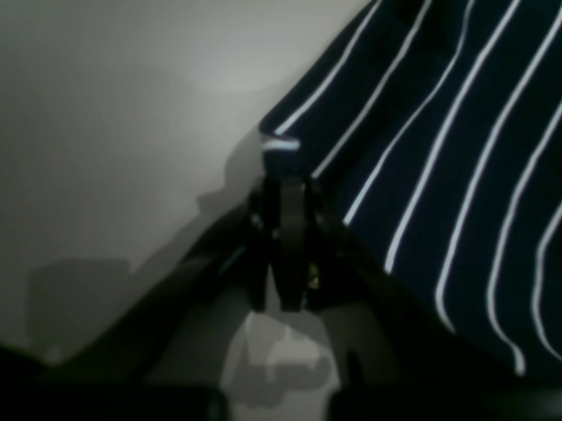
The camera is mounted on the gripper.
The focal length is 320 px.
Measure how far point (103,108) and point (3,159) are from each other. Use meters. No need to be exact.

0.06 m

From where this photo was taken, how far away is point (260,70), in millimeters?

172 mm

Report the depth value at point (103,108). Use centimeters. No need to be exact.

17 cm

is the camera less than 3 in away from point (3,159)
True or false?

false

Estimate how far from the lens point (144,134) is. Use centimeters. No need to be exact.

17 cm

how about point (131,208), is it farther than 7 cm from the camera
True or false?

true

